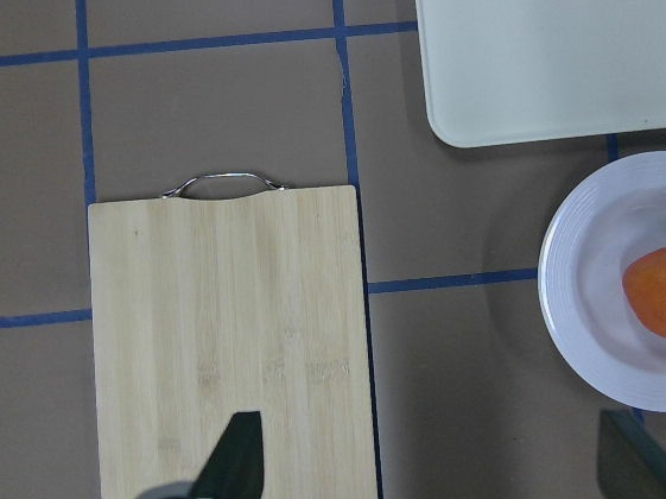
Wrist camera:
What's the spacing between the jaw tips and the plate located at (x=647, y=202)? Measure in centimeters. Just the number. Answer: 40.7
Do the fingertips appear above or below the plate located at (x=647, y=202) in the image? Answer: below
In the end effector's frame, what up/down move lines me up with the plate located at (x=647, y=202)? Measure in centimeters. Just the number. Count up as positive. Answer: 4.2
